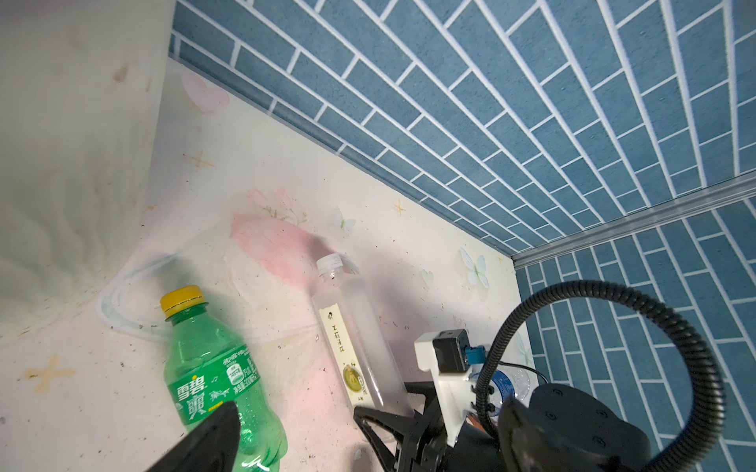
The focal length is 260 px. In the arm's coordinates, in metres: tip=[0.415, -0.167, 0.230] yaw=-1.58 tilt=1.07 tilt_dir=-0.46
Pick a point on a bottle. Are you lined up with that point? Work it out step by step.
Bottle: at (211, 374)
Going straight down, the gripper lands at: (216, 401)
Offset right in the picture ≈ -0.022 m
Offset up in the picture ≈ 0.019 m
Picture right, in the arm's axes = (cos(yaw), sin(yaw)) = (cos(-1.58), sin(-1.58)) = (-0.009, -1.000)
Picture up, in the arm's axes = (-sin(yaw), cos(yaw)) = (1.000, -0.009)
Move = offset right * picture right + offset up * picture up = -0.022 * (-0.009, -1.000) + 0.019 * (1.000, -0.009) = (0.019, 0.022) m
Goal = tip + move = (0.415, -0.167) + (0.019, 0.022) = (0.434, -0.145) m
Distance to move = sqrt(0.019^2 + 0.022^2) = 0.029 m
Lined up (within 0.02 m)? 0.029 >= 0.02, so no
